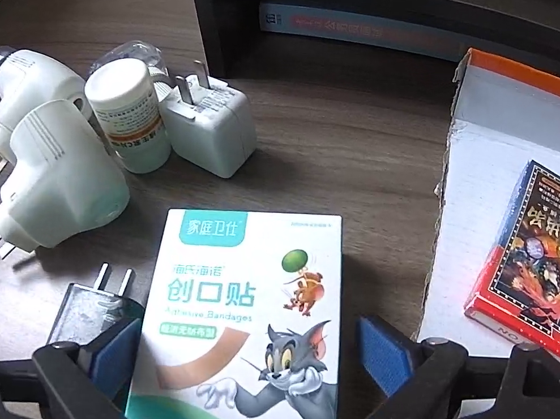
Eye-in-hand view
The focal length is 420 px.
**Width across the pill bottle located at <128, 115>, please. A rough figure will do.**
About 3 cm.

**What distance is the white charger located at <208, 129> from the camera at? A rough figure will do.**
About 18 cm.

